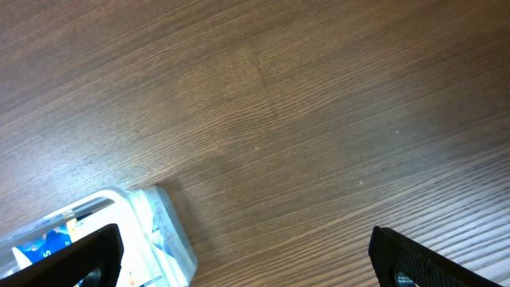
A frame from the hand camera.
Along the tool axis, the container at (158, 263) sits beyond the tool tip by 107 mm.
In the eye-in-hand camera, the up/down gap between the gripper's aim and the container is 141 mm down.
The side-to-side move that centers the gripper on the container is 93 mm left.
